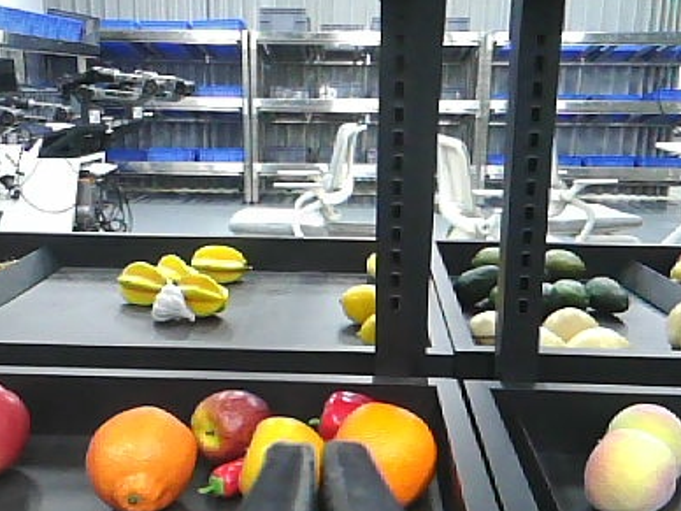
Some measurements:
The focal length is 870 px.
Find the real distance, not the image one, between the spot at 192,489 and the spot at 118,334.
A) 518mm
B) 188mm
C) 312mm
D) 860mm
A
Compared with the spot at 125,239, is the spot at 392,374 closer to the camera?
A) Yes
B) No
A
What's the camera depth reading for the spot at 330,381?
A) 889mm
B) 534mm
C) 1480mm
A
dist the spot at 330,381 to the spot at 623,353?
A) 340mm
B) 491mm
A
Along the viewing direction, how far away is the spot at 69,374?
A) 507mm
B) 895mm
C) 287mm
B
